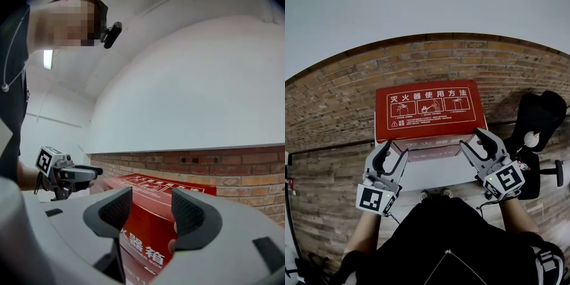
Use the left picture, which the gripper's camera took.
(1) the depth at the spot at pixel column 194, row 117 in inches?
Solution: 14.4 inches
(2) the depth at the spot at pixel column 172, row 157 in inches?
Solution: 22.1 inches
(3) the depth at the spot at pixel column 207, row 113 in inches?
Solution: 12.7 inches
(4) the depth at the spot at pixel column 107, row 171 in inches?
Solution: 49.8 inches
